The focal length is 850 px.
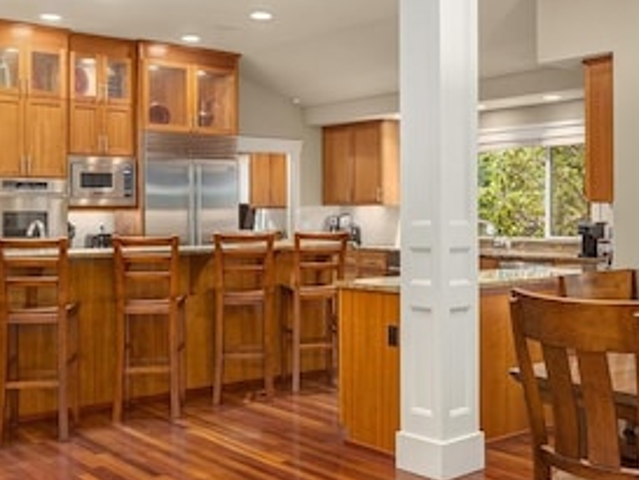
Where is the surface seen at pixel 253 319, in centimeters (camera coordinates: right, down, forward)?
(-45, 54, 591)

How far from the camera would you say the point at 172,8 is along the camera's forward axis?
6609 millimetres

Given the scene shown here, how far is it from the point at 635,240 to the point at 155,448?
2.96 m

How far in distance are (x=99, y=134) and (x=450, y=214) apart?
4.58 metres

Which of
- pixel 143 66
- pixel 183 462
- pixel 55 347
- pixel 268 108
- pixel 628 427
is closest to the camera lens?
pixel 628 427

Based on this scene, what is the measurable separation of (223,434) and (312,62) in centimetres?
457

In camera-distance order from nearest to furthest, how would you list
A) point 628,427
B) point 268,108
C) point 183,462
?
point 628,427 → point 183,462 → point 268,108

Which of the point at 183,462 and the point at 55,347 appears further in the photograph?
the point at 55,347

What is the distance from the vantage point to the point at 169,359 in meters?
5.29

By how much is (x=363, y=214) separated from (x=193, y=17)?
11.3ft

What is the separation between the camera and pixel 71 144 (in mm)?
7425

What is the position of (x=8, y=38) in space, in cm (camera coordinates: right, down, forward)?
(-257, -167, 707)

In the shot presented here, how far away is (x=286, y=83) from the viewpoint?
9.00 meters

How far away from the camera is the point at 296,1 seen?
21.1 feet

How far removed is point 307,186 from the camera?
960 centimetres

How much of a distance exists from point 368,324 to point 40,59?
433 cm

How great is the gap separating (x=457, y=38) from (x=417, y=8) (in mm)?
235

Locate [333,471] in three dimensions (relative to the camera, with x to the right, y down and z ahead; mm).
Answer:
(71, 1085, 4062)

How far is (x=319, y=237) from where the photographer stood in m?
5.69

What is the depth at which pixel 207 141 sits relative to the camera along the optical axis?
26.9 feet

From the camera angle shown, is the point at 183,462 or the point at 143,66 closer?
the point at 183,462

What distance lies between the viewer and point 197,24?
721 cm

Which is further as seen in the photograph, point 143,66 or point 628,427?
point 143,66
